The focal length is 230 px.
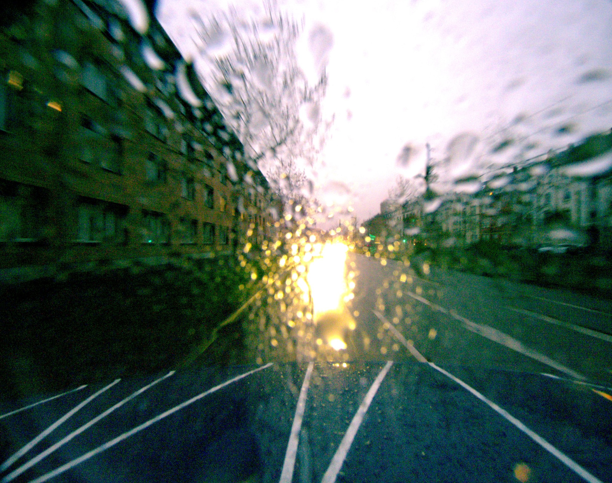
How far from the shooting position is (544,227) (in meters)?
39.2

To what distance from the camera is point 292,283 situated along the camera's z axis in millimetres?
10015

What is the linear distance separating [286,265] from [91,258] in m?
9.79

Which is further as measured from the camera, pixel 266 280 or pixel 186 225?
pixel 186 225

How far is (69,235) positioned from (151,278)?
136 inches

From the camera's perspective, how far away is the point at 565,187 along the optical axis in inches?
1417

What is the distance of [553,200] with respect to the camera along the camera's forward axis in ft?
124

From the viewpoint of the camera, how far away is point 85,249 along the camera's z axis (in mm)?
10134

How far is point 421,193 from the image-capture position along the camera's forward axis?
70.0 ft

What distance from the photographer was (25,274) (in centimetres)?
803

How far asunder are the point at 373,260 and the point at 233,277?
595 inches

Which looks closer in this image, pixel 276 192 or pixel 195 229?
pixel 195 229

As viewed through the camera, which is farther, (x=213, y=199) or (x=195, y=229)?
(x=213, y=199)

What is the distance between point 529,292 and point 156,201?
18.6 metres

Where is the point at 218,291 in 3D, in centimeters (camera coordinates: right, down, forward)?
(-275, 158, 738)

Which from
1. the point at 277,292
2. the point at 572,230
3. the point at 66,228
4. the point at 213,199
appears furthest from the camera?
the point at 572,230

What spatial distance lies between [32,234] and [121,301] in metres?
5.74

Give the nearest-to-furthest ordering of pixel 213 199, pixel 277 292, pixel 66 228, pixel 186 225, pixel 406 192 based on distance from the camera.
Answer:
1. pixel 277 292
2. pixel 66 228
3. pixel 186 225
4. pixel 406 192
5. pixel 213 199

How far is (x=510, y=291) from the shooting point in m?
7.39

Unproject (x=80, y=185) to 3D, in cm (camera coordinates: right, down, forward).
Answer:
(-938, -232, 997)

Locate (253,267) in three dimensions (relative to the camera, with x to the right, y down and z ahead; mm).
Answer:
(-3256, 1625, 14539)

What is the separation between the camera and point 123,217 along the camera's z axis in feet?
40.8

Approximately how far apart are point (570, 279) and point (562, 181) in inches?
1718
